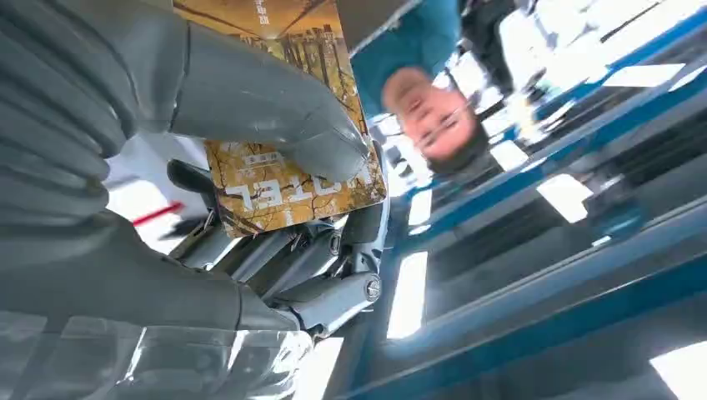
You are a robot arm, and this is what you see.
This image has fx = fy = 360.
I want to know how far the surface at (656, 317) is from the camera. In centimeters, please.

about 191.9cm

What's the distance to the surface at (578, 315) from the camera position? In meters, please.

about 2.019m

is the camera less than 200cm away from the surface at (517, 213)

no

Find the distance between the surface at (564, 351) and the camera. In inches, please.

about 82.2in

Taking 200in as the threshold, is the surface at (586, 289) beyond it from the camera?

no

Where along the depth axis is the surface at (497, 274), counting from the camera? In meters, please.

about 3.221m

